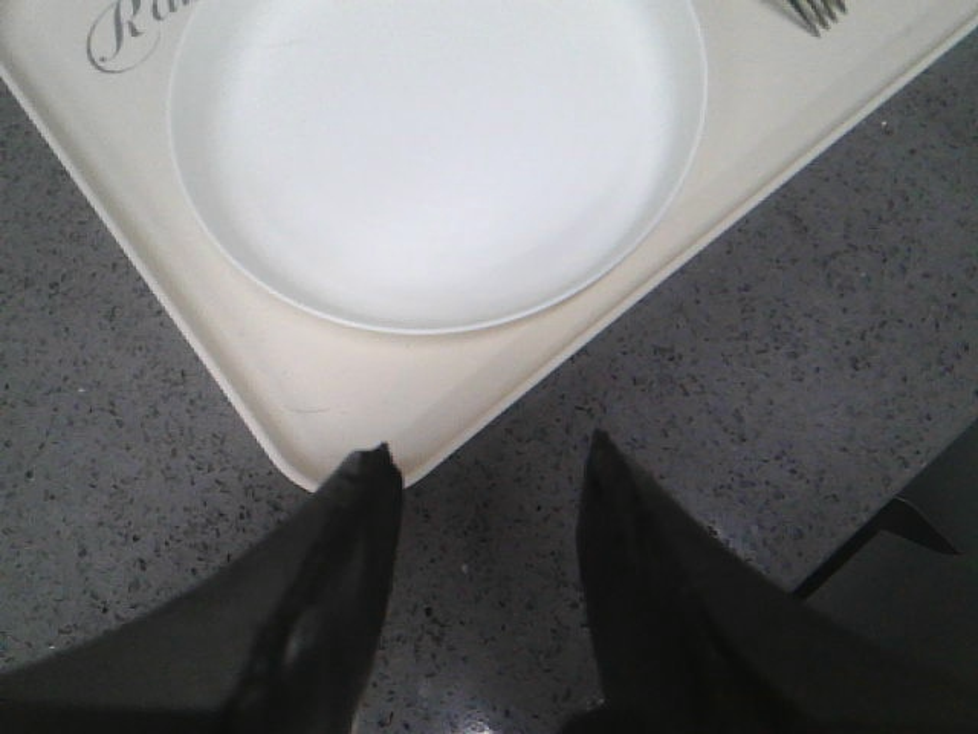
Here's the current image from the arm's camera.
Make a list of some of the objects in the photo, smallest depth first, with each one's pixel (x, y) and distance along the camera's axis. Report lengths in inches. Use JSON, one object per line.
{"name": "white plate", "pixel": [396, 165], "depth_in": 10.6}
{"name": "beige tray", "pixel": [92, 75], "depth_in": 11.6}

